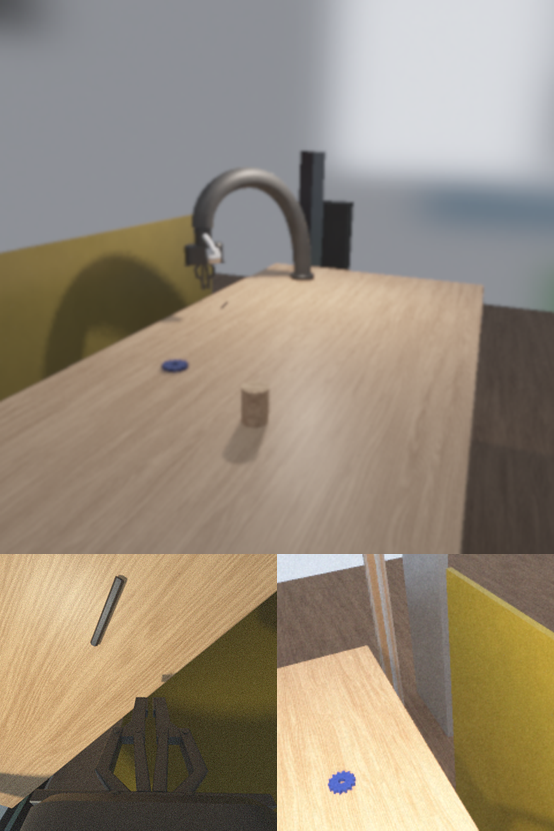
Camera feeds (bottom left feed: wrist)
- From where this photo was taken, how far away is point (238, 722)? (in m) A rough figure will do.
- Point (238, 722) sits about 0.42 m away.
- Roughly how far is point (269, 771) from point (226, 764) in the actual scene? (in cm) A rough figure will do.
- Looks like 9 cm.
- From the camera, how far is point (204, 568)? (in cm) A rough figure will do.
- Close to 12 cm.
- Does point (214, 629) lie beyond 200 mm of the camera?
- Nope.
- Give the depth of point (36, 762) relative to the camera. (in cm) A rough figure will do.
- That's 33 cm.
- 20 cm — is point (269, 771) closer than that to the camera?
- Nope.
